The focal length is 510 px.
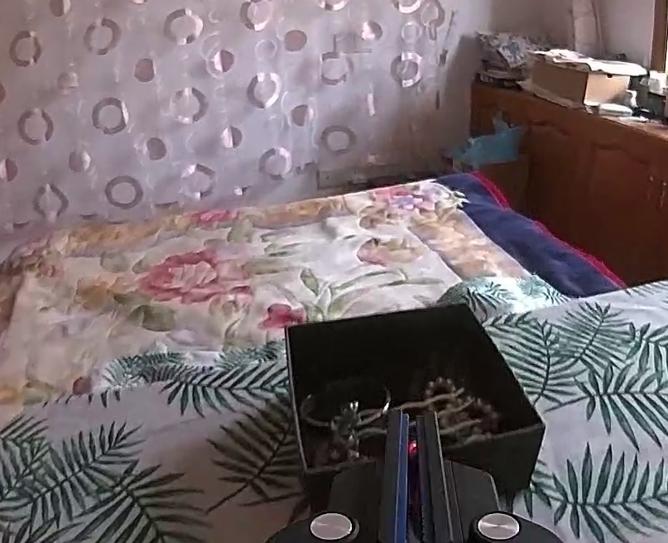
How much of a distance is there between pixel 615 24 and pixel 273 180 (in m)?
1.632

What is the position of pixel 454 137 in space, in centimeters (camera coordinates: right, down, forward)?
(55.0, -63.5, 229.7)

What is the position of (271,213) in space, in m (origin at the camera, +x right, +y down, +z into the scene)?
(-0.179, -0.166, 1.445)

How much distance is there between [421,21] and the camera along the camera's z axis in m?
2.004

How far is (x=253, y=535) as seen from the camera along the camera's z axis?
256 mm

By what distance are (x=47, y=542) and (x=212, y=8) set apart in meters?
1.960

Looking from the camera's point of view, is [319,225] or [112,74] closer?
[319,225]

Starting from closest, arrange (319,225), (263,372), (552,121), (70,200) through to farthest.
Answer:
(263,372) < (319,225) < (552,121) < (70,200)

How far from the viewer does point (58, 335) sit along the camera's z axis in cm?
90.7

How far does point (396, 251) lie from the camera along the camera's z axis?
3.908 ft

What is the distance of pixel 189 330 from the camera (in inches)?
36.82

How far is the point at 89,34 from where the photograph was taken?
166.4 centimetres

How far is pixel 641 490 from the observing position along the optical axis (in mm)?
246

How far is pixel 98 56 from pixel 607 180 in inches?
76.48

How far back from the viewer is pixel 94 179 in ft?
6.284

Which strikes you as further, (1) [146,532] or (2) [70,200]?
(2) [70,200]

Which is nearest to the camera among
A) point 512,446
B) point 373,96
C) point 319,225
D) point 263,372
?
point 512,446

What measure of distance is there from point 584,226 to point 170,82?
167.8cm

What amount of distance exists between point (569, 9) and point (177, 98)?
1.685 meters

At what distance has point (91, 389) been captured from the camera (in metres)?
0.689

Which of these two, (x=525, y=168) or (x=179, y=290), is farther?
(x=525, y=168)

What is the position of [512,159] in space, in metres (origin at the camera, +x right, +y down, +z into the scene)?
(0.698, -0.454, 1.904)

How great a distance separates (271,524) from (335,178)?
204.9 centimetres
